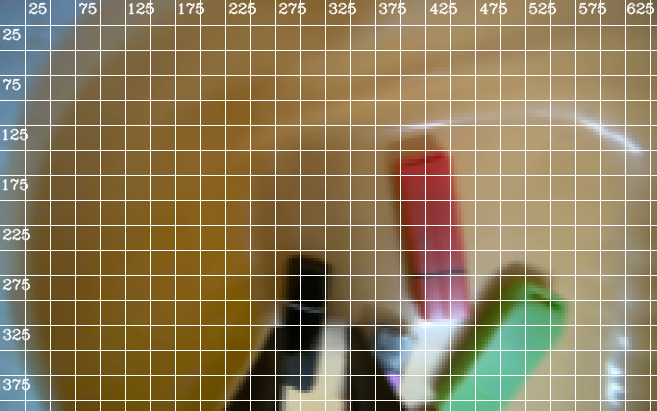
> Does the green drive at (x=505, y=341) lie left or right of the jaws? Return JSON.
{"value": "right"}
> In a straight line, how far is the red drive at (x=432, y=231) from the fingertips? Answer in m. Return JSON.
{"value_m": 0.059}
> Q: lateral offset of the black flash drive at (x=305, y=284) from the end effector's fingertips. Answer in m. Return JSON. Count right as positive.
{"right_m": -0.007}
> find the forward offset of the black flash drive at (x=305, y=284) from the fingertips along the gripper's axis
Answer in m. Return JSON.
{"value_m": 0.006}
